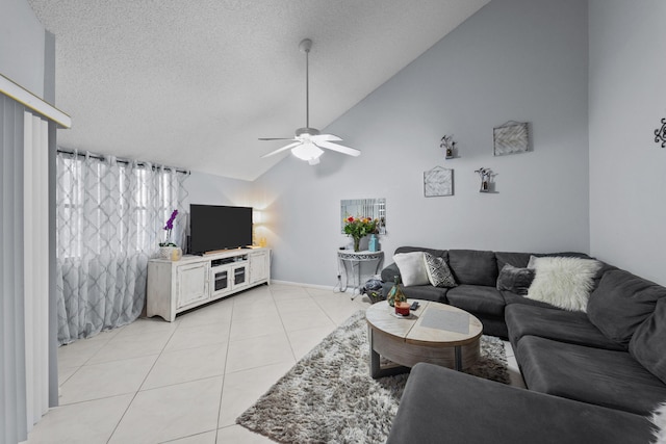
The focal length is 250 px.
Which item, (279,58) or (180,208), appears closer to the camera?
(279,58)

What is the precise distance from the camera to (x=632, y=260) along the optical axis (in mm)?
2072

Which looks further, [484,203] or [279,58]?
[484,203]

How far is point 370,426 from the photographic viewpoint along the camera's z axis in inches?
55.1

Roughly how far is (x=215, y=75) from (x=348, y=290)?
337 cm

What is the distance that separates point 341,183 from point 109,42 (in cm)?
302

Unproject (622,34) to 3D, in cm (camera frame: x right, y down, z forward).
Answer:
(248, -160, 215)

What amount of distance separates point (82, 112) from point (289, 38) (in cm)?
204

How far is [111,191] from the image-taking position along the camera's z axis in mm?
2846

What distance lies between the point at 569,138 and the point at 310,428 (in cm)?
383

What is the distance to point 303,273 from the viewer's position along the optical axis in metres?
4.54

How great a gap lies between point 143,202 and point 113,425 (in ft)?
8.22

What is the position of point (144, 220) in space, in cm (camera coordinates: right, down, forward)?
(-240, -1, 319)

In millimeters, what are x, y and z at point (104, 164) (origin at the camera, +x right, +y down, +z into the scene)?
(-2543, -637, 2795)

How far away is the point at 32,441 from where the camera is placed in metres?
1.34

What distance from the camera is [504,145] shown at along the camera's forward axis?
3148 millimetres

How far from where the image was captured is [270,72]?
2.80m

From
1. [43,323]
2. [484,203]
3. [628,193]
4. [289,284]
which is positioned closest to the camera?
[43,323]

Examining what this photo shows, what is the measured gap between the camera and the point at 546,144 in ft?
9.77

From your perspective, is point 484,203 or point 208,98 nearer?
point 208,98

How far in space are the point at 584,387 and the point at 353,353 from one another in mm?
1473

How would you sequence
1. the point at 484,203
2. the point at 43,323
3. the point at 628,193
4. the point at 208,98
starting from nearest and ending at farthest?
the point at 43,323, the point at 628,193, the point at 208,98, the point at 484,203

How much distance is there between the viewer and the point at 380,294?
3.35 m
